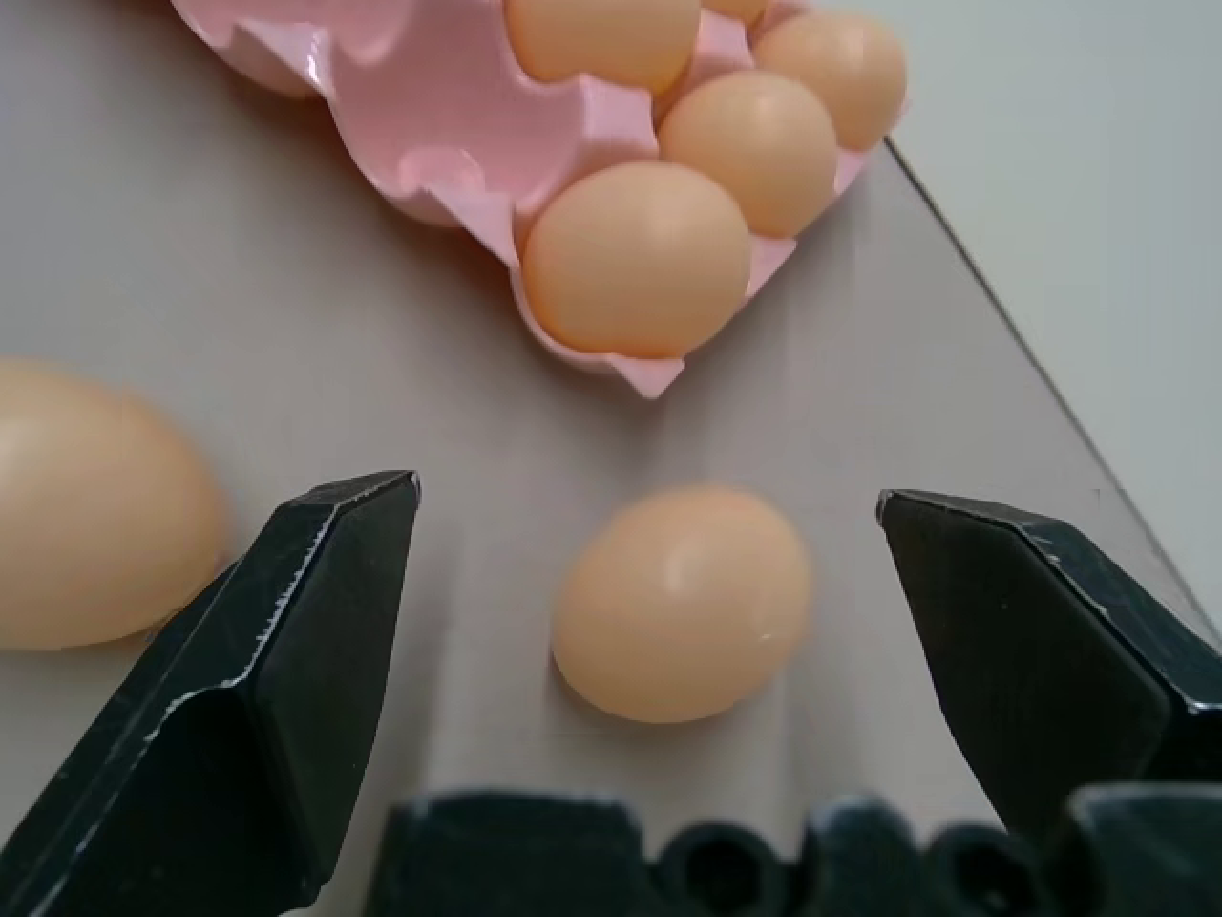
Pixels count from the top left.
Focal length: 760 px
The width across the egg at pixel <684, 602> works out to 3.6 cm.
